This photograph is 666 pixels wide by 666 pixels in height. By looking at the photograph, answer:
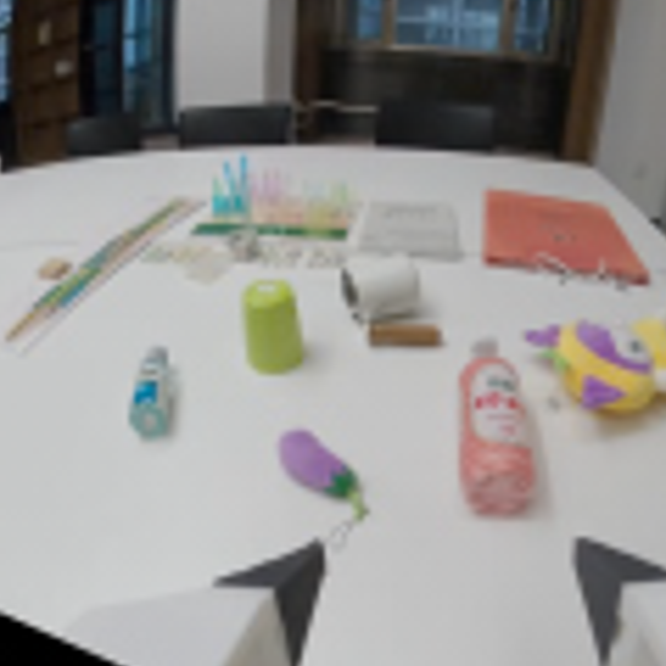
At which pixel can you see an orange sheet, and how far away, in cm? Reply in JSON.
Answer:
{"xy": [562, 232], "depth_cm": 85.5}

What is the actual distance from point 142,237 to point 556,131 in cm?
474.0

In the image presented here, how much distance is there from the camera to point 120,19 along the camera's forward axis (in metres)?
4.388

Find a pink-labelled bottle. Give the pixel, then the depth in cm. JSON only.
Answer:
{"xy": [495, 428], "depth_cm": 38.9}

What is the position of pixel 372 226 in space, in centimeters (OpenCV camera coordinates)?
(6.9, -19.8, 89.6)

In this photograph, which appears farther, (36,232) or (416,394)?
(36,232)

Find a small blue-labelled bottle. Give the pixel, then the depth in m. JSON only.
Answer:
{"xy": [153, 394], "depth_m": 0.490}

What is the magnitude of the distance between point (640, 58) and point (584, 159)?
1.707 metres

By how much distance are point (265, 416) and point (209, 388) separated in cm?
8.4

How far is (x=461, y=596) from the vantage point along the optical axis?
32.8 cm

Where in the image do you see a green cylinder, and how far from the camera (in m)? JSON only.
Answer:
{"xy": [271, 327], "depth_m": 0.538}

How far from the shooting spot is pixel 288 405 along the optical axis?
522 mm

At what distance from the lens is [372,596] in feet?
1.105

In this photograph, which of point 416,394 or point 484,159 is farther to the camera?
point 484,159

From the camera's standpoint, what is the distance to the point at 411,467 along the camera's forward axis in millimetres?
443

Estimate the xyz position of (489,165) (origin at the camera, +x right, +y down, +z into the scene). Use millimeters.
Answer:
(436, -486, 1294)

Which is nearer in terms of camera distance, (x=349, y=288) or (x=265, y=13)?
(x=349, y=288)

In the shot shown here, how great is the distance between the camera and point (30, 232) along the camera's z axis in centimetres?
101.9

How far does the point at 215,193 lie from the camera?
3.126 ft

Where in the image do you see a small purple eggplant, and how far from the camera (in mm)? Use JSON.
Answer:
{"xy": [316, 467], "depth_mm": 412}

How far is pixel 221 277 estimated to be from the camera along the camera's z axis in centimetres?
76.6

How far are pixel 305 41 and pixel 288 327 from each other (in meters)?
4.334

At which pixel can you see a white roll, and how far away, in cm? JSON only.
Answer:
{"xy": [383, 288], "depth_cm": 60.1}
